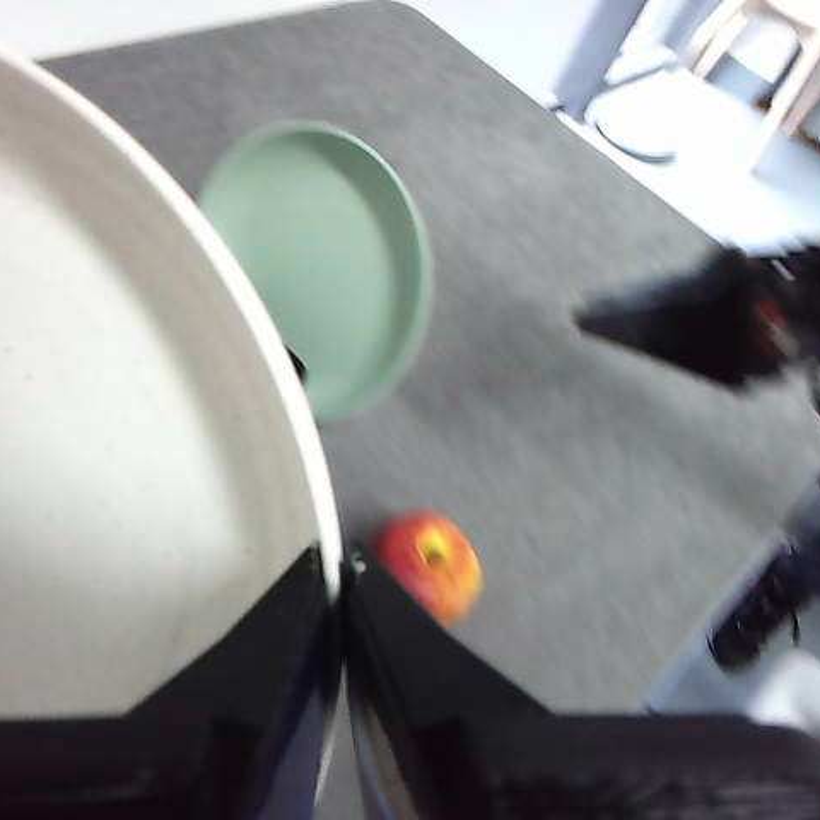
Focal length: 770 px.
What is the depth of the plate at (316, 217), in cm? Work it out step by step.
True size ≈ 18.9 cm
Opposite edges: (266, 129), (401, 374)
Size in pixels = √((401 - 266)² + (374 - 129)²) = 280 px
Distance = focal length · true size / size in pixels = 770 · 18.9 / 280 = 52.0 cm
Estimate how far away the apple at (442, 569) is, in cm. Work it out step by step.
True size ≈ 6.9 cm
Opposite edges: (392, 519), (473, 600)
Size in pixels = √((473 - 392)² + (600 - 519)²) = 115 px
Distance = focal length · true size / size in pixels = 770 · 6.9 / 115 = 46.2 cm
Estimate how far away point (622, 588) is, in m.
0.568
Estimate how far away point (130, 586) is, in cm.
15.4
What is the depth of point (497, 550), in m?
0.561
